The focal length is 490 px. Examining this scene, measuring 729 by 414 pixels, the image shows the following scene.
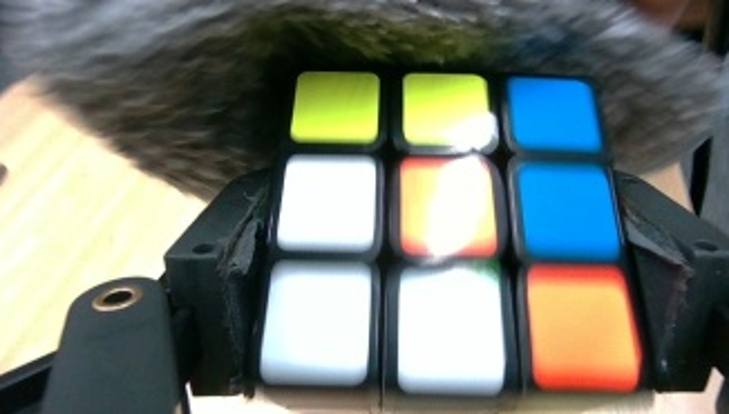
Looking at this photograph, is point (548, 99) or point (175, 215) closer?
point (548, 99)

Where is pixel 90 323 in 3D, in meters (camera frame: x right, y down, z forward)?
(-0.037, 0.016, 0.068)

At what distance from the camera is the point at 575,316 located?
0.074 meters

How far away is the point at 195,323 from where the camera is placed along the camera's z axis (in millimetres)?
77

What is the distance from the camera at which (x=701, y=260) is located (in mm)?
67

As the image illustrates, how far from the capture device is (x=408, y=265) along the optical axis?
81mm

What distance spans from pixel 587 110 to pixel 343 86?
1.90 inches

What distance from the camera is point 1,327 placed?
11.58 inches

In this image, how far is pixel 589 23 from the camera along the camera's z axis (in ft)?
0.336

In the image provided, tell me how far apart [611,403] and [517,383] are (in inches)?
0.62

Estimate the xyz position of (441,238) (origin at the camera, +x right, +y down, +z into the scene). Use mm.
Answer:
(13, 5, 82)

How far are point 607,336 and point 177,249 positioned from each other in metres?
0.068

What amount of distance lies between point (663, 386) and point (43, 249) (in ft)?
1.209

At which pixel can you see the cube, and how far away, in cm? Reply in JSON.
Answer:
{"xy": [448, 236], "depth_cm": 8.2}

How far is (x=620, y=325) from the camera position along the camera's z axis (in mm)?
73

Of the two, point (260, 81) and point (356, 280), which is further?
point (260, 81)

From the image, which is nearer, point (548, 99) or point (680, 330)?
point (680, 330)

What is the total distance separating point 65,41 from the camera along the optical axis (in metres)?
0.099

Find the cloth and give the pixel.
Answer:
[150, 45]
